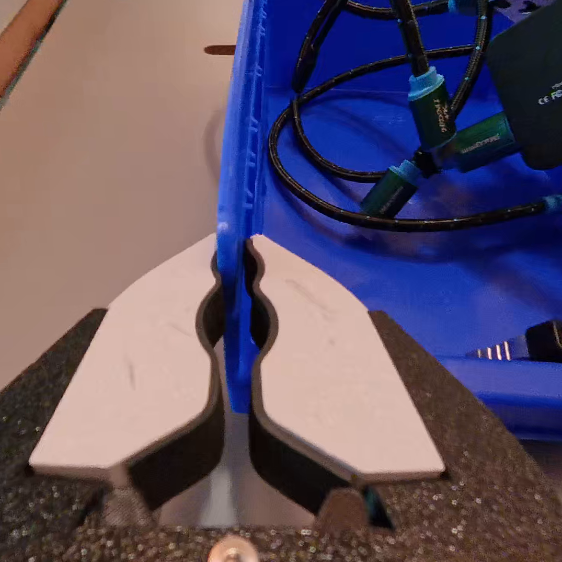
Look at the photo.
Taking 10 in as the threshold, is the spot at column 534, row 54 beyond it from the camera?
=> No
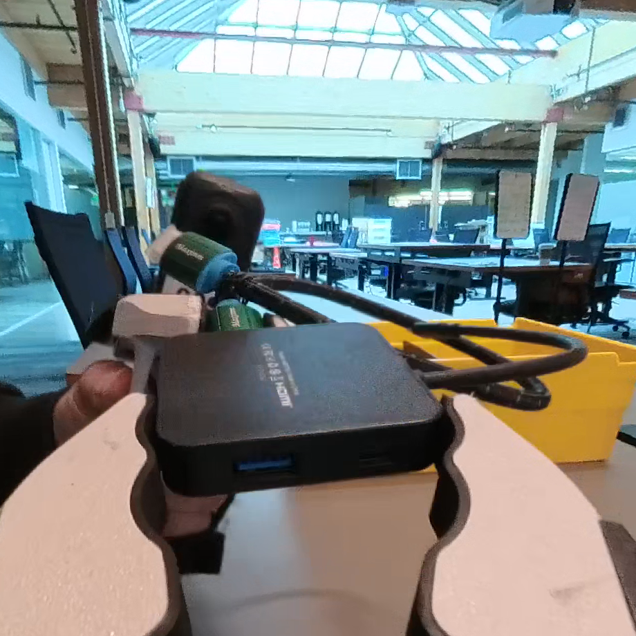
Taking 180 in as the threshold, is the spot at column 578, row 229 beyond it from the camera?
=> No
